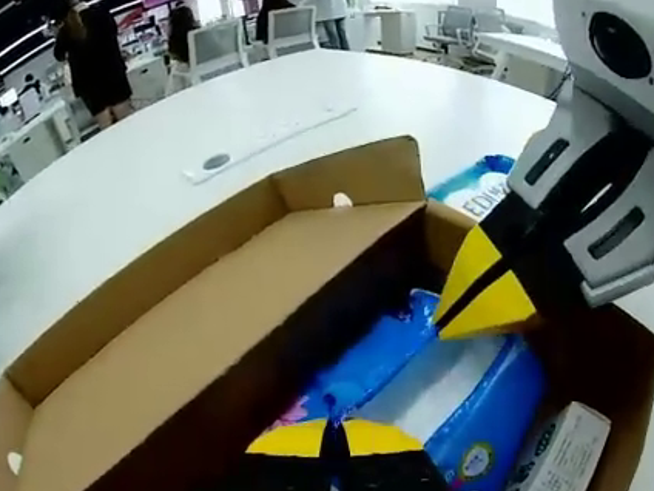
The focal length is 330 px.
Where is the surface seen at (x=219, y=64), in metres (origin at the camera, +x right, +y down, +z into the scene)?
(-0.845, -1.446, 2.199)

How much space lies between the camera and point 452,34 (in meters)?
3.543

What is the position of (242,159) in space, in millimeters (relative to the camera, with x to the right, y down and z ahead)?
(-113, -117, 421)

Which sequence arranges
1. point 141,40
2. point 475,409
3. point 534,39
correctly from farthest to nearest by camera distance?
point 141,40, point 534,39, point 475,409

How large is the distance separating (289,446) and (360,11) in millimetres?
4844

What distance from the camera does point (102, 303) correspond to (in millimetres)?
199

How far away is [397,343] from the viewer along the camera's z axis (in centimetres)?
14.1

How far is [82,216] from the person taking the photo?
38.7 centimetres

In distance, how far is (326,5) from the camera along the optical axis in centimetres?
283.7

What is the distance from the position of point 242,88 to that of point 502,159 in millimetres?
636

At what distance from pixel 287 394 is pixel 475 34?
2.465 meters

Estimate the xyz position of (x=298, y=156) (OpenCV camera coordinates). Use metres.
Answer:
(-0.037, -0.114, 0.408)

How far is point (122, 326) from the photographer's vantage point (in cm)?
20.9

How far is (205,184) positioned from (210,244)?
0.165 meters

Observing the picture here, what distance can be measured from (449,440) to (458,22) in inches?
187.34

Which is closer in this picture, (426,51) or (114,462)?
(114,462)

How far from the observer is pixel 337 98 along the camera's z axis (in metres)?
0.571

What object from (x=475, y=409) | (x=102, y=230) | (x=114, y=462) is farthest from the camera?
(x=102, y=230)

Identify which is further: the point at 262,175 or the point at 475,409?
the point at 262,175

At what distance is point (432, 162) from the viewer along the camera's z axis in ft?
1.222

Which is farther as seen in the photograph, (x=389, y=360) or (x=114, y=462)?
(x=389, y=360)

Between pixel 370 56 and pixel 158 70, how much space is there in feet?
7.854

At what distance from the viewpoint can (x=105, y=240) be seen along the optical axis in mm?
335
